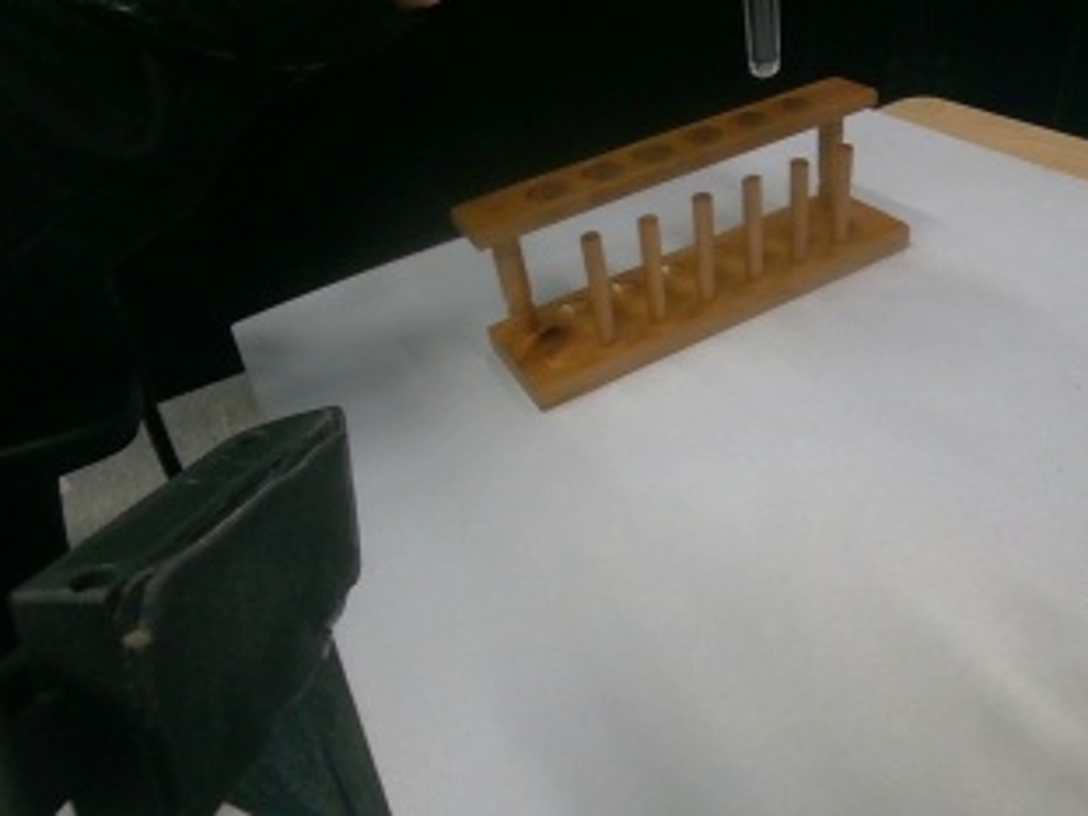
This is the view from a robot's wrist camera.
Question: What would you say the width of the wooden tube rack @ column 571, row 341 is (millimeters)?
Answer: about 104 mm

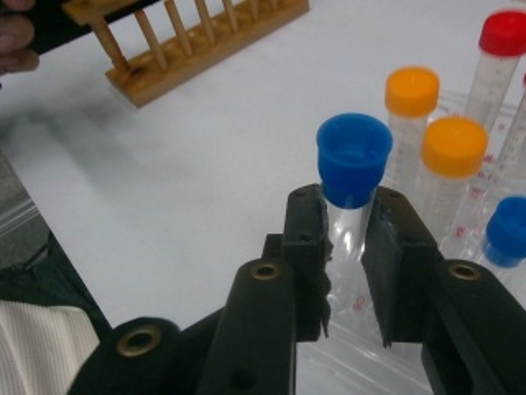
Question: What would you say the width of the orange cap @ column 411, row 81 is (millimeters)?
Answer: about 19 mm

